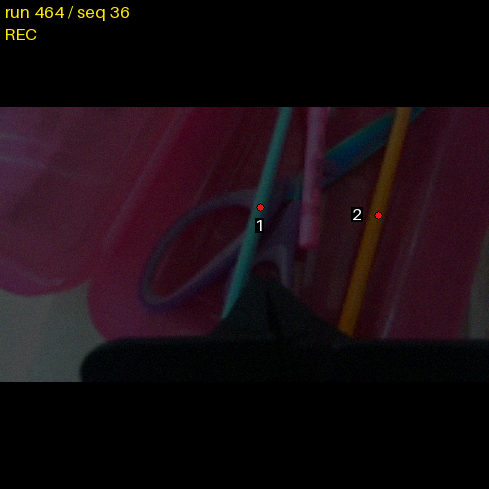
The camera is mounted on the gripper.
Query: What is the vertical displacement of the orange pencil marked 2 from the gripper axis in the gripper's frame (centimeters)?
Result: up: 2.9 centimeters
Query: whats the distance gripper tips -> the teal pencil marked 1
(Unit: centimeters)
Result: ~3.7 centimeters
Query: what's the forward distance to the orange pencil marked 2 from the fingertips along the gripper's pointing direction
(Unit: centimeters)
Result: ~2.0 centimeters
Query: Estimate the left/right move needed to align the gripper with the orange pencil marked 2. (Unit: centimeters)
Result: right: 5.3 centimeters
